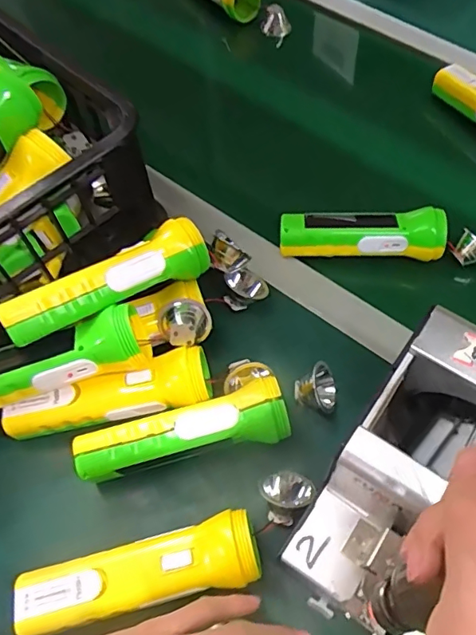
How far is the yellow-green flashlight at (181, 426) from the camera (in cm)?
40.5
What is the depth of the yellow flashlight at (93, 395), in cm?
42.1
